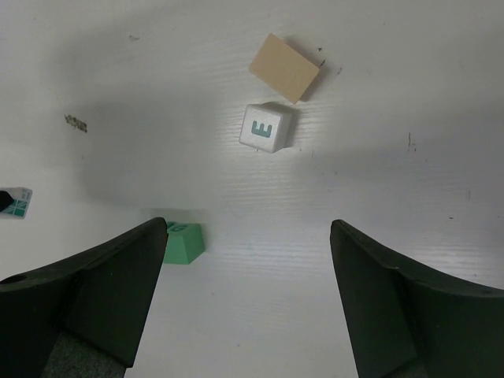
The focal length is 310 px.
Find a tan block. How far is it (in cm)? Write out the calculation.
Location: (277, 64)
Edge pixels: (259, 51), (307, 86)
Apparent span = √((307 − 259)² + (86 − 51)²) = 59 px
Actual span ≈ 4.3 cm
Depth = focal length × actual span ÷ apparent span = 310 × 4.3 ÷ 59 = 22.6 cm
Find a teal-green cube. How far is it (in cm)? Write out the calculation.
Location: (186, 244)
Edge pixels: (183, 263), (186, 223)
Apparent span = √((186 − 183)² + (263 − 223)²) = 40 px
Actual span ≈ 3.8 cm
Depth = focal length × actual span ÷ apparent span = 310 × 3.8 ÷ 40 = 29.4 cm
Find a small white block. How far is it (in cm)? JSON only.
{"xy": [264, 127], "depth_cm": 22.5}
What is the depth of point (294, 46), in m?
0.23
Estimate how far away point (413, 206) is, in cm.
23.1
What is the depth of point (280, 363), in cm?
30.9
